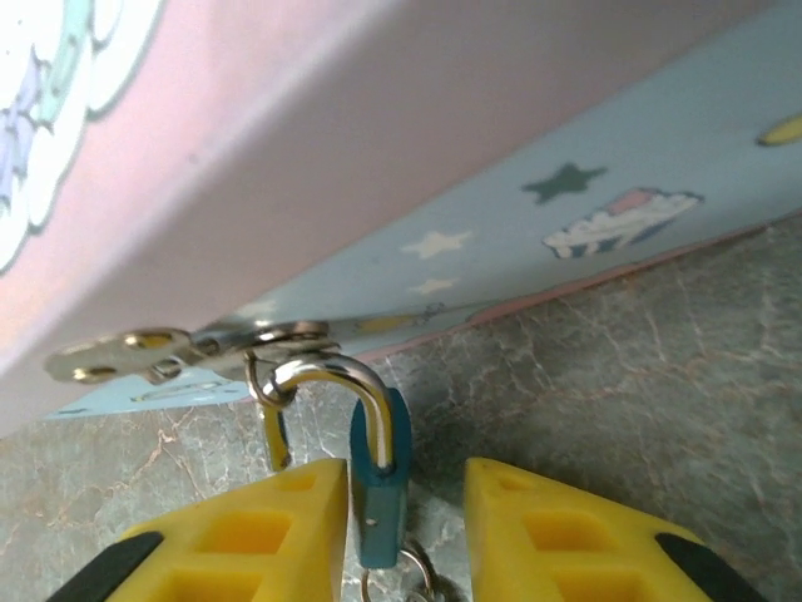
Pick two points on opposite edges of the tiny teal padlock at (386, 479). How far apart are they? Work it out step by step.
Real size ≈ 1.1 cm
Edges: (351, 479), (407, 479)
Size in the image = 407 - 351 = 56 px
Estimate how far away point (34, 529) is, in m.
0.286
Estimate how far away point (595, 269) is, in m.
0.074
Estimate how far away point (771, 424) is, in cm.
6.8
